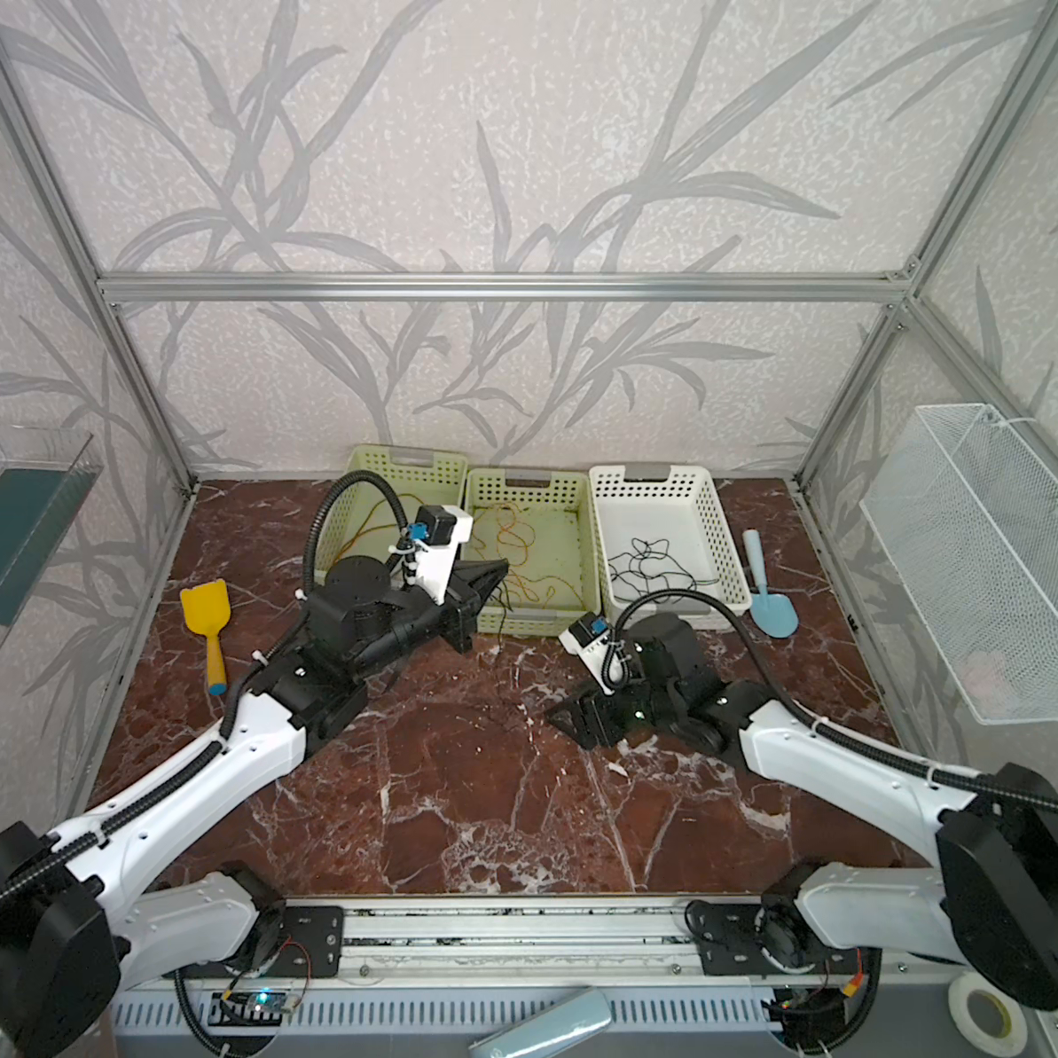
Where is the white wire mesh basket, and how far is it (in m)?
(1014, 628), 0.787 m
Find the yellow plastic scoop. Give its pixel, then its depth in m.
(207, 606), 1.042 m
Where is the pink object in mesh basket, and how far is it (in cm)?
(986, 674), 74.3 cm
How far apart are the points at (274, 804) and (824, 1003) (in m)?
0.680
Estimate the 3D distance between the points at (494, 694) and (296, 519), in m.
0.490
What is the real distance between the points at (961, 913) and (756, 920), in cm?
36.4
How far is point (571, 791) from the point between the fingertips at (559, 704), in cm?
12.3
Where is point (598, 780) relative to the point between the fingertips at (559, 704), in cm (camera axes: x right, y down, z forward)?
5.6, 11.0, 2.7
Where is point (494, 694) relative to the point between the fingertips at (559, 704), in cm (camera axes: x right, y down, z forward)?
-8.0, 1.3, 10.5
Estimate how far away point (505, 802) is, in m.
0.859
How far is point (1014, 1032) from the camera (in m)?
0.693
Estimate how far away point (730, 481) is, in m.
1.232
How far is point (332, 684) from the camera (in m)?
0.575
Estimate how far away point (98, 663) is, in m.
1.014
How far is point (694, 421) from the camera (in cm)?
120.3
